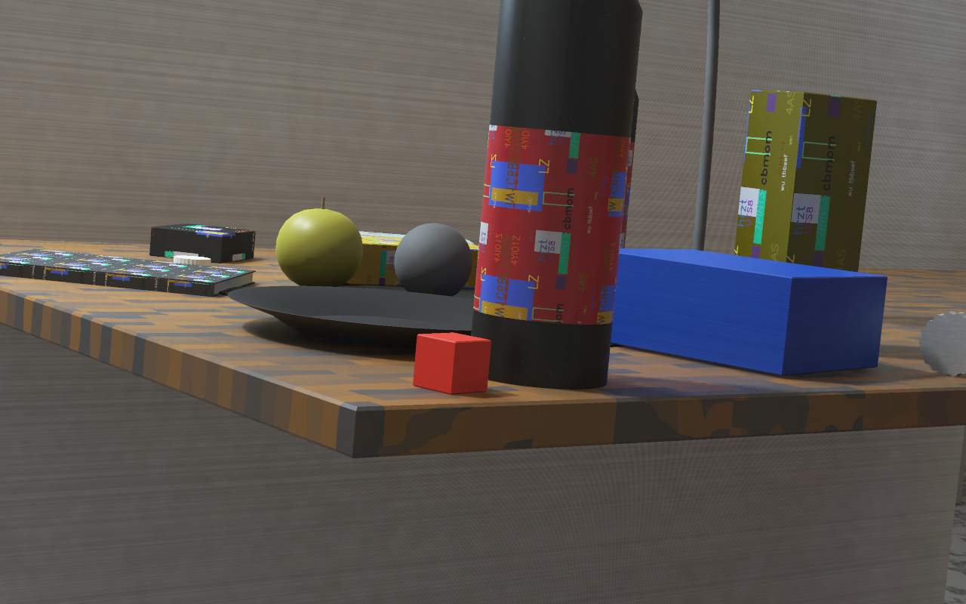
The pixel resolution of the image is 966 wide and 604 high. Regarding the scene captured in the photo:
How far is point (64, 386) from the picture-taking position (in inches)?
69.96

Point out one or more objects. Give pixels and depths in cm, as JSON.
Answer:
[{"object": "plate", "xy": [361, 312], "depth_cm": 128.7}, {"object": "block", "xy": [452, 363], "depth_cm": 98.2}]

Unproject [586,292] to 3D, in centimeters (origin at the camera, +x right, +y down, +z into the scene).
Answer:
(6.3, -0.6, 104.2)

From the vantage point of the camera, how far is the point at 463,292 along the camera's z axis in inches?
61.85

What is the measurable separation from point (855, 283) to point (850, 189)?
0.15m

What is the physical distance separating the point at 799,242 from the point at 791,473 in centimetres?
117.0

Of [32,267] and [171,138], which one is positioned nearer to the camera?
[32,267]

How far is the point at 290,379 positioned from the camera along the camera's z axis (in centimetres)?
98.8

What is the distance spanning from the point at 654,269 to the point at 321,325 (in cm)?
26.3

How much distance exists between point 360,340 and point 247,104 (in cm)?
77.3

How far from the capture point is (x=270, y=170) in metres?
1.89

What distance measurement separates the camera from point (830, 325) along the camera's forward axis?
1.22 metres

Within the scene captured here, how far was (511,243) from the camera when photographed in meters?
1.04

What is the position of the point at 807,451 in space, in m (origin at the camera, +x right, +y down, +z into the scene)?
(0.469, 0.216, 2.482)

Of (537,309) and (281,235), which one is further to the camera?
(281,235)

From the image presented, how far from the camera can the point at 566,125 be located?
1025 millimetres

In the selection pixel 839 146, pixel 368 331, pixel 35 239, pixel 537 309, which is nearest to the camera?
pixel 537 309

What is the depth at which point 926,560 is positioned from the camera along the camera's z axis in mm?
2682
